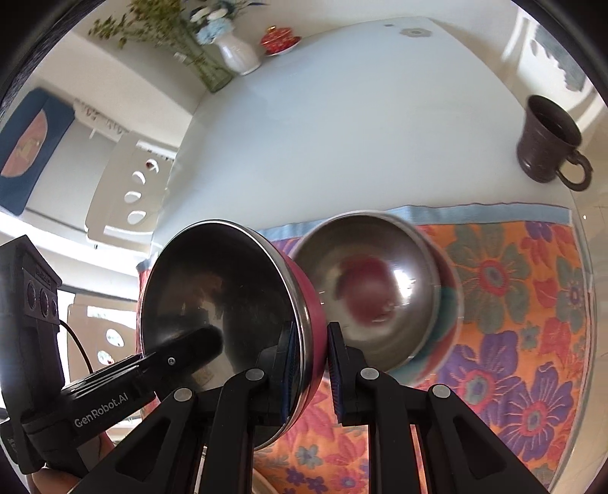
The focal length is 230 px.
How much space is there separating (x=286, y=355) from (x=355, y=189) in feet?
0.756

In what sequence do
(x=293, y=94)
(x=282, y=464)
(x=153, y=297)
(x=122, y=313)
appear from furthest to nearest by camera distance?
(x=122, y=313), (x=293, y=94), (x=282, y=464), (x=153, y=297)

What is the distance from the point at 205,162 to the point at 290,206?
0.281 meters

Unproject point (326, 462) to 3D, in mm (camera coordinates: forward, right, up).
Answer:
(195, 24, -216)

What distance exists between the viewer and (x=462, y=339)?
174 millimetres

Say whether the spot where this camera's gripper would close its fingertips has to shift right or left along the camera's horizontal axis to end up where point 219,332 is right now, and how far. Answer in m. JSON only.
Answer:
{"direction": "left", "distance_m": 0.061}

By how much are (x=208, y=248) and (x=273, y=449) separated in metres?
0.252

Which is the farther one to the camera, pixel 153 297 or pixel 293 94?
pixel 293 94

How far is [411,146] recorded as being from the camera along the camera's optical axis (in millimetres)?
247

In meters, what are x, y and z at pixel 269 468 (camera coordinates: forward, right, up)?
(0.218, -0.045, -0.256)

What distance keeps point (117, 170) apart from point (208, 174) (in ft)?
1.111

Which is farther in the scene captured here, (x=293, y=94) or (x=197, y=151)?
(x=197, y=151)

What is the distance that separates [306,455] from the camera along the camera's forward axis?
206 millimetres

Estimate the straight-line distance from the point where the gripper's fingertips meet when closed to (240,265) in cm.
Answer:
5.7

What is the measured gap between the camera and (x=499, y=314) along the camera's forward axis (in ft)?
0.529

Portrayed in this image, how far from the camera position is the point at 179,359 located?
122mm

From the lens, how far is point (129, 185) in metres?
0.487

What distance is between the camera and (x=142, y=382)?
0.281 feet

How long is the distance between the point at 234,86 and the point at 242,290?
0.679 m

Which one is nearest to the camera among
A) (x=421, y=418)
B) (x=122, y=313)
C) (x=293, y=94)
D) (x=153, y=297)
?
(x=421, y=418)

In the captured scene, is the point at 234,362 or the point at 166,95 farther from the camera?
the point at 166,95

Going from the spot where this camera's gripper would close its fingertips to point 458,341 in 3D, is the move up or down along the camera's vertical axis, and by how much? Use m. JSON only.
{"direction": "down", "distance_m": 0.031}

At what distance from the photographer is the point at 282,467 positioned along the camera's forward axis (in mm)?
213

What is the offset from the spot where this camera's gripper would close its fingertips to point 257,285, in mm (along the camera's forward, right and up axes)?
(15, -30, 26)

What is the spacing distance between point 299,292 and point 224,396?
4.8cm

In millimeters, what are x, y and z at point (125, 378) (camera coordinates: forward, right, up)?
(76, -82, -51)

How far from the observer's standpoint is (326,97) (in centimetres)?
33.4
